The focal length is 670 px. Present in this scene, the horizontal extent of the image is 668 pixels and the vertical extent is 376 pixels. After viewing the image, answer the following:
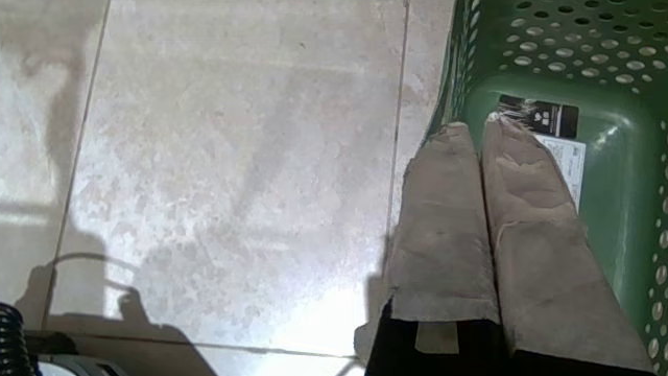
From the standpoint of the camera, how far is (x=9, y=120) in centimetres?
79.5

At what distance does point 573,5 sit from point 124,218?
512mm

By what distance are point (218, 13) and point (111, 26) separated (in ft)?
0.41

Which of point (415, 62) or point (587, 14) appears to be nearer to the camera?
point (587, 14)

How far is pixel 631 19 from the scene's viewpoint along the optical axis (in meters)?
0.59

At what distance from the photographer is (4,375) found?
1.488 feet

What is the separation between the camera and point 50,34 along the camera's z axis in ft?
2.67

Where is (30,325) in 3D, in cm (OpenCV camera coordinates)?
(-30.9, 14.1, 74.2)

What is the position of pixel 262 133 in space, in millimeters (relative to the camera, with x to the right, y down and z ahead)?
(-78, -62, 770)

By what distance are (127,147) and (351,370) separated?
0.34m

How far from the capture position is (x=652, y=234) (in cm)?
68.8

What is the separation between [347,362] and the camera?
0.71 meters

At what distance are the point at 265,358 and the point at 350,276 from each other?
4.73 inches

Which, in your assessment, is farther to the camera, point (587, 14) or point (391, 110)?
point (391, 110)

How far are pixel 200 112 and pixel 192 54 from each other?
0.07 m

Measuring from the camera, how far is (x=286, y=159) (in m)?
0.76

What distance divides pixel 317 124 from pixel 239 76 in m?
0.11

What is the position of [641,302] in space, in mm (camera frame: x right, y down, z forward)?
(323, 121, 679)

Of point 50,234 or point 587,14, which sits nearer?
point 587,14

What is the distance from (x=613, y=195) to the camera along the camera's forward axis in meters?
0.73

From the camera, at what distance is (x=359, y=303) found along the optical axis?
2.365 ft
